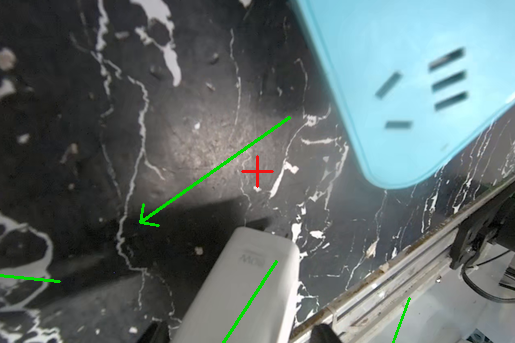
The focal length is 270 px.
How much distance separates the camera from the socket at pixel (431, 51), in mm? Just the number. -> 70
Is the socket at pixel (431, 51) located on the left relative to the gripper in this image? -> Nope.
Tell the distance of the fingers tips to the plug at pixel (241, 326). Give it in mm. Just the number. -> 7
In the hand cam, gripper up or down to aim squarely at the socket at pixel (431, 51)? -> up
